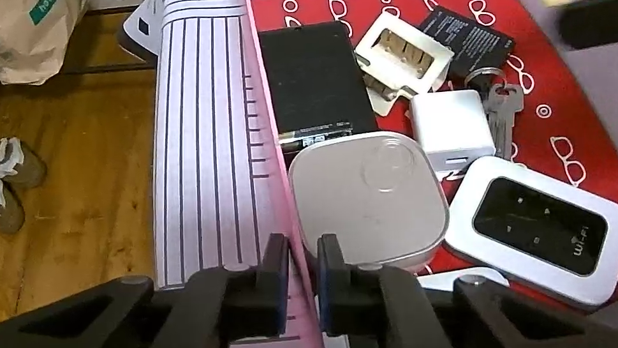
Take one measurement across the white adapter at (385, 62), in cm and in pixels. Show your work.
Actual span ≈ 5.4 cm
Opposite edges: (357, 44), (429, 91)
Span in pixels = sqrt((429 - 357)^2 + (91 - 44)^2) = 86 px
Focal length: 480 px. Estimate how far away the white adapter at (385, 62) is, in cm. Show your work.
Distance = focal length * actual span / span in pixels = 480 * 5.4 / 86 = 30.1 cm
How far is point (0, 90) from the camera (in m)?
1.21
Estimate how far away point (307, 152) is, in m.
0.24
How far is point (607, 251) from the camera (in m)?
0.20
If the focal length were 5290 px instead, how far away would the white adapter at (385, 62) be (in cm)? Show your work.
Distance = focal length * actual span / span in pixels = 5290 * 5.4 / 86 = 332.2 cm
